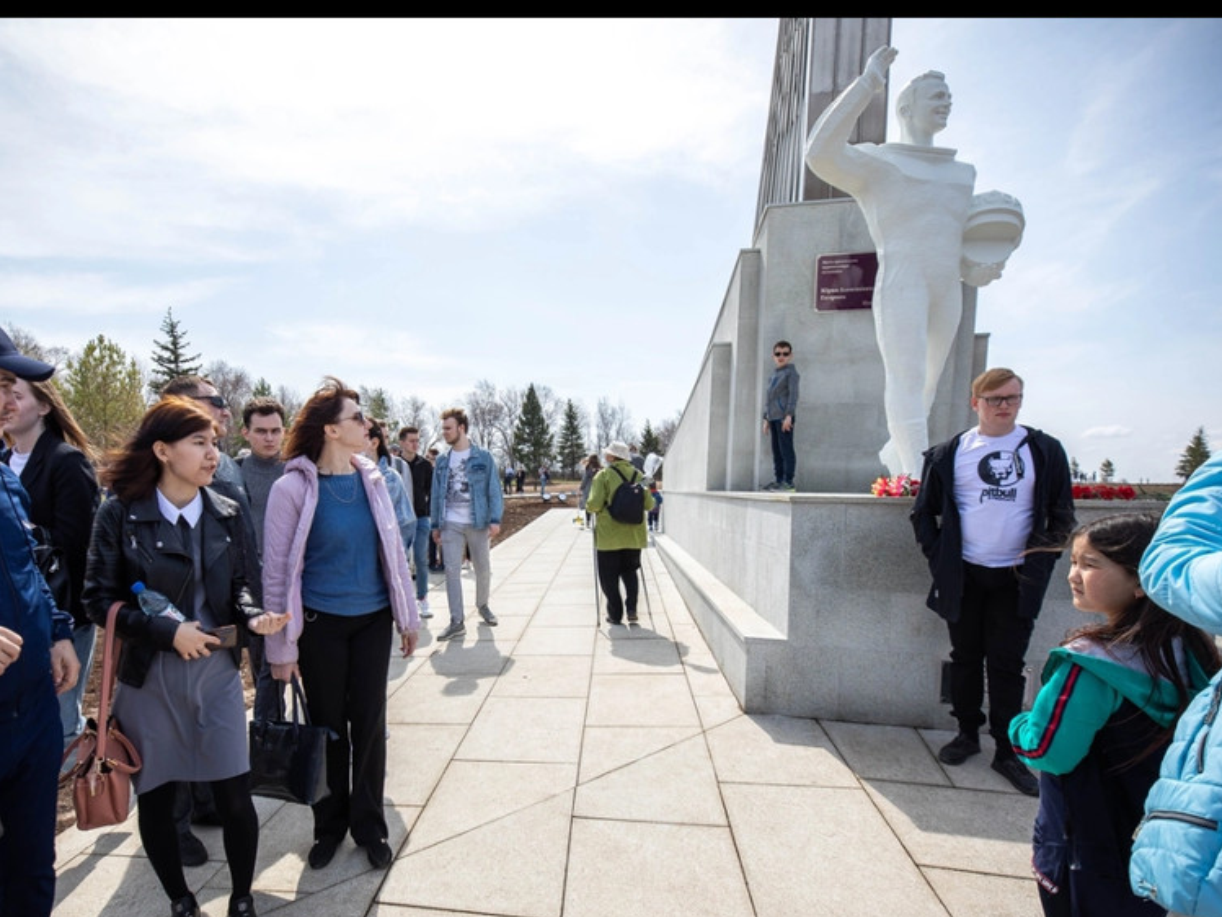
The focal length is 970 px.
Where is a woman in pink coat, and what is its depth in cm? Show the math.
Location: (341, 609)
Endpoints: (322, 387), (374, 870)
Apparent span = √((374 - 322)² + (870 - 387)²) = 486 px
Actual span ≈ 163.4 cm
Distance from the camera = focal length · actual span / apparent span = 970 · 163.4 / 486 = 326.1 cm
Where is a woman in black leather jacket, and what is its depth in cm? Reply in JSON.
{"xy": [181, 645], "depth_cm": 275.1}
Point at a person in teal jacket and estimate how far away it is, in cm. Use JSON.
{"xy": [1108, 772], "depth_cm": 218.4}
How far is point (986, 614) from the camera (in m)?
3.97
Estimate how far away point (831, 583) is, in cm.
435.9
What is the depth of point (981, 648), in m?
4.02
